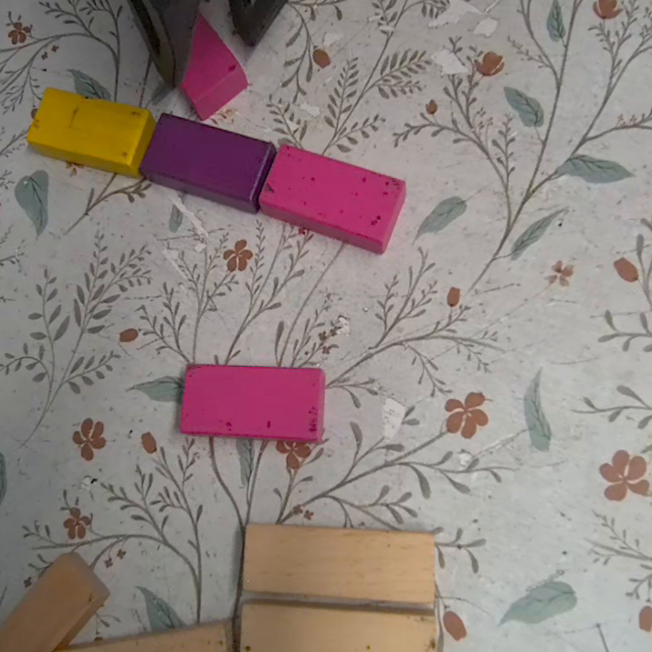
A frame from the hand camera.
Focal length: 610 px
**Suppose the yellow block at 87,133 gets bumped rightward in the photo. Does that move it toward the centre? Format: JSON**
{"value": "yes"}

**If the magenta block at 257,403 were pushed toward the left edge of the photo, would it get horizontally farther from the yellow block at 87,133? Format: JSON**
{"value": "no"}

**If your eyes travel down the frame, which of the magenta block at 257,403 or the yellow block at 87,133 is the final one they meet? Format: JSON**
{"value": "the magenta block"}

